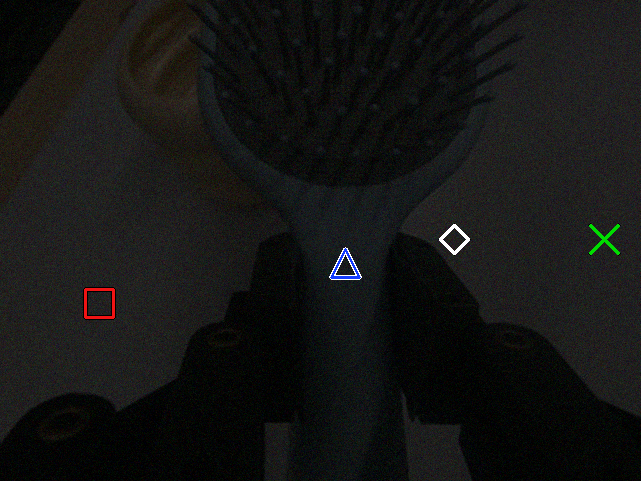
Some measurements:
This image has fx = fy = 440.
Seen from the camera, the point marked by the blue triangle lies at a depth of 8.6 centimetres.
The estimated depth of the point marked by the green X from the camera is 24.5 centimetres.
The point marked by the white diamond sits 25.9 centimetres from the camera.
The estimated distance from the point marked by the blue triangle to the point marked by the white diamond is 18.8 centimetres.
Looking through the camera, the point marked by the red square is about 28.3 centimetres away.
